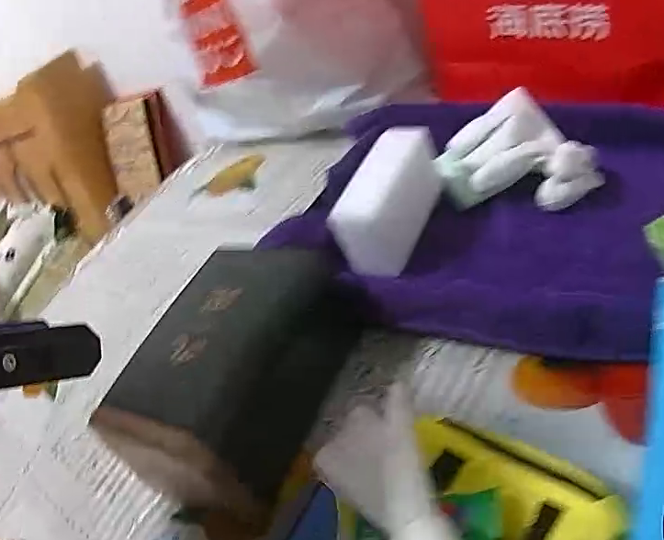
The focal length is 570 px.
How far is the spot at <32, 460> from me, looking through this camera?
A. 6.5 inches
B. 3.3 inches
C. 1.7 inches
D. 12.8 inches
D
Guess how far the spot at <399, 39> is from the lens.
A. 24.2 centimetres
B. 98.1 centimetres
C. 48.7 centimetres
C
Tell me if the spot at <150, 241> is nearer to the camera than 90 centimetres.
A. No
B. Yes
B
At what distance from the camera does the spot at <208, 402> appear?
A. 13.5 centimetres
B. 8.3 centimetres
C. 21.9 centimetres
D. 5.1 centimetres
C
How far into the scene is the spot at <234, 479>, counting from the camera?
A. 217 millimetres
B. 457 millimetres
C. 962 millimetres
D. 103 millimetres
A
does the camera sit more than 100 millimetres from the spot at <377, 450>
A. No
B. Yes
B
